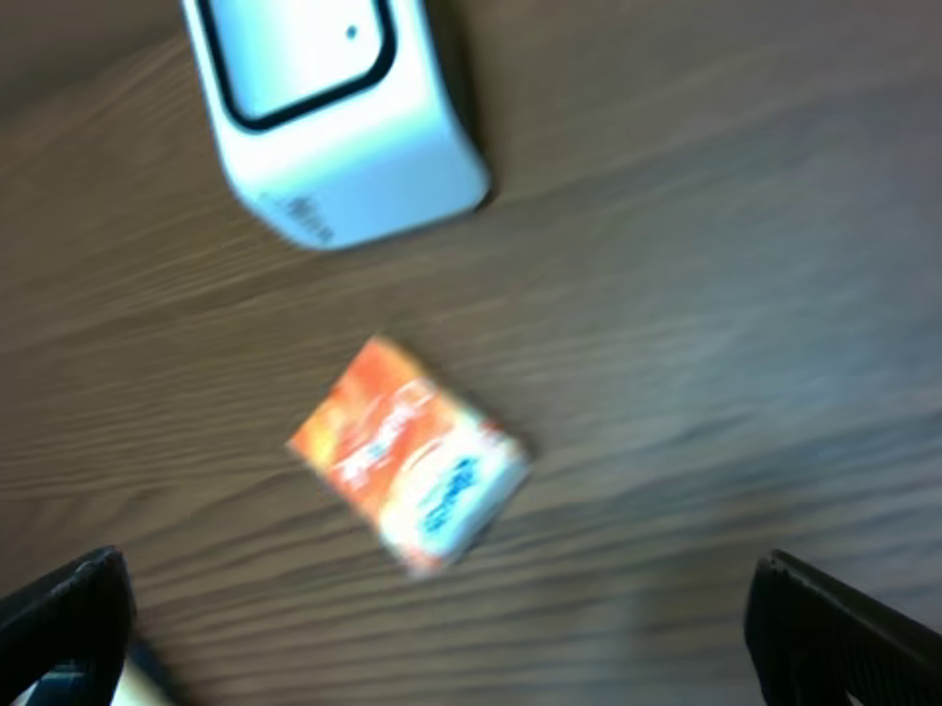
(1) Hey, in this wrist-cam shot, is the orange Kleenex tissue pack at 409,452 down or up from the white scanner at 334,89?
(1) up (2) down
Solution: (2)
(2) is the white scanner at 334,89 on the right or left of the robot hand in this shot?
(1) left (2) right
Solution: (1)
